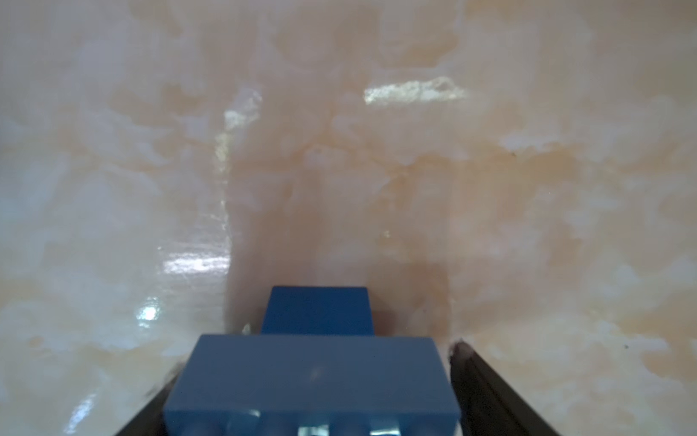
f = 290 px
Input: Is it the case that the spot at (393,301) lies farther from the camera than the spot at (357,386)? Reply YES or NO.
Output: YES.
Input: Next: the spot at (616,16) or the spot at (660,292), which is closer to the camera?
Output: spot at (616,16)
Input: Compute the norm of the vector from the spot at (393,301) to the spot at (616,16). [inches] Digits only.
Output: 3.8
